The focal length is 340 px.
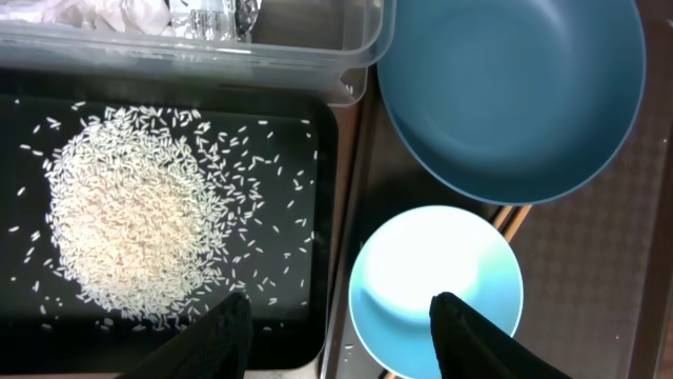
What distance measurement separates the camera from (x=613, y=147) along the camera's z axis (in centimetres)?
24.9

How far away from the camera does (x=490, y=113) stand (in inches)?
11.26

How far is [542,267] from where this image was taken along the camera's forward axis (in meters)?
0.300

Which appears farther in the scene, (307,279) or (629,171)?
(629,171)

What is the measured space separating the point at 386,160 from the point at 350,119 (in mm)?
44

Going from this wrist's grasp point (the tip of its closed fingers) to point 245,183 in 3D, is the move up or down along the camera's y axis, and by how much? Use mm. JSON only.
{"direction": "up", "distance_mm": 39}

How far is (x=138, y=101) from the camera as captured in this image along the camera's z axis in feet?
0.813

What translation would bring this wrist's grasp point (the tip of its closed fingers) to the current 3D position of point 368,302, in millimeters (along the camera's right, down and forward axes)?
(24, 54, 173)

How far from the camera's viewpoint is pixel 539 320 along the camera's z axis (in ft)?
0.988

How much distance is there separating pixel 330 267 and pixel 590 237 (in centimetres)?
23.6

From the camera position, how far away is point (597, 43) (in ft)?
0.870

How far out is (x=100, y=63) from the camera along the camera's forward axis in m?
0.211

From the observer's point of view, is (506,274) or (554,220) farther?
(554,220)

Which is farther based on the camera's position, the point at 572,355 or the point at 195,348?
the point at 572,355

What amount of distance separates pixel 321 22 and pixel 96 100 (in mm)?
176

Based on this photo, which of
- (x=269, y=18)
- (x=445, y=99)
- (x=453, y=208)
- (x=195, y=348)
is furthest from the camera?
(x=445, y=99)

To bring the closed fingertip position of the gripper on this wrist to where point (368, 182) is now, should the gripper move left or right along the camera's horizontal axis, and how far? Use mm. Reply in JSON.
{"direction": "right", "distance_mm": 25}

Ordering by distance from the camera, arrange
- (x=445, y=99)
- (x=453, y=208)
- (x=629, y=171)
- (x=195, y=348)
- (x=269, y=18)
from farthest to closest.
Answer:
(x=629, y=171) > (x=445, y=99) > (x=269, y=18) > (x=453, y=208) > (x=195, y=348)

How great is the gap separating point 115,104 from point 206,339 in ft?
0.803

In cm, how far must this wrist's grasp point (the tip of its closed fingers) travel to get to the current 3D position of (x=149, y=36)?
15.4

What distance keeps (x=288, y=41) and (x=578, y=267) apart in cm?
31.7

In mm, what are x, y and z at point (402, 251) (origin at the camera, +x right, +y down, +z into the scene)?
(51, 49, 277)

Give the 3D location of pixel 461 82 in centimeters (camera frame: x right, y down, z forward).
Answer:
(10.1, -8.9, 28.2)

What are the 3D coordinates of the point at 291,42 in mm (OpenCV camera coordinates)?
(-37, -114, 263)

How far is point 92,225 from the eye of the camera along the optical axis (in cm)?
24.4

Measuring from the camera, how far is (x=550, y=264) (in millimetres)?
301

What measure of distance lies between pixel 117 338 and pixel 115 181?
116mm
